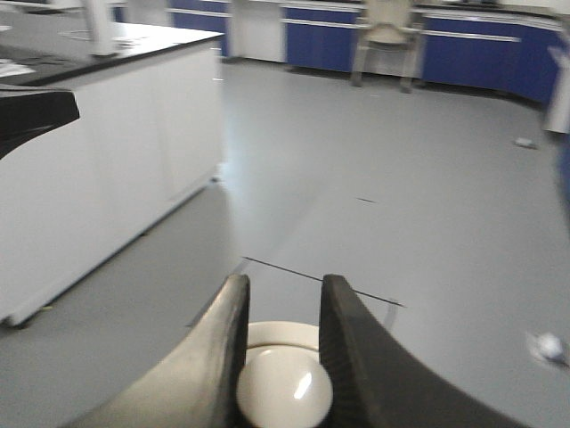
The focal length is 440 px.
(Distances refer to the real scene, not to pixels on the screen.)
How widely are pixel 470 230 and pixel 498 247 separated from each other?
0.150 m

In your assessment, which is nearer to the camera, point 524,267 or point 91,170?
point 91,170

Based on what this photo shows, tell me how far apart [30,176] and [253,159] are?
5.163ft

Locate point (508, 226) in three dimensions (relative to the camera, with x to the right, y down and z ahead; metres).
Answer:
(1.058, 0.139, 2.092)

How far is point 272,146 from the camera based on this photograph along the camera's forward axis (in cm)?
299.4

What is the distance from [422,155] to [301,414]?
2.914 m

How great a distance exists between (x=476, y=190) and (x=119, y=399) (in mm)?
2584

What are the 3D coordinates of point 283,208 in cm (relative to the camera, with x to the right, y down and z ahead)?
(-0.6, 5.2, 218.0)

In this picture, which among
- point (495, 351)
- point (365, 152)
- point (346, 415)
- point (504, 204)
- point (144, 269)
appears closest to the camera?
point (346, 415)

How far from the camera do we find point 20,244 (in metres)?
1.364

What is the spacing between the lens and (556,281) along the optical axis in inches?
68.60

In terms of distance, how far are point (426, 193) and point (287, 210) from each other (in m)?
0.781

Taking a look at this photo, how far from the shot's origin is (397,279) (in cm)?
173.0

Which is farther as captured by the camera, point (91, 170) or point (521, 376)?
point (91, 170)

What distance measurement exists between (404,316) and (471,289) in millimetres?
328

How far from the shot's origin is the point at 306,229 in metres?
2.009

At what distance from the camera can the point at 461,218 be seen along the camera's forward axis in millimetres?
2133

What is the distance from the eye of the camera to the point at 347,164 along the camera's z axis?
266.6 cm

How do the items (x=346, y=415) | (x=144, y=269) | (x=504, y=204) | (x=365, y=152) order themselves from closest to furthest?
(x=346, y=415) → (x=144, y=269) → (x=504, y=204) → (x=365, y=152)

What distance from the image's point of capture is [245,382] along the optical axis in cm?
8.7

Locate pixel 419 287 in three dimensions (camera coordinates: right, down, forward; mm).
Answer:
(517, 346, 1693)

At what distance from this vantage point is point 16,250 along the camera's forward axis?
1.356 metres

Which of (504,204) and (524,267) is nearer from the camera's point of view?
(524,267)
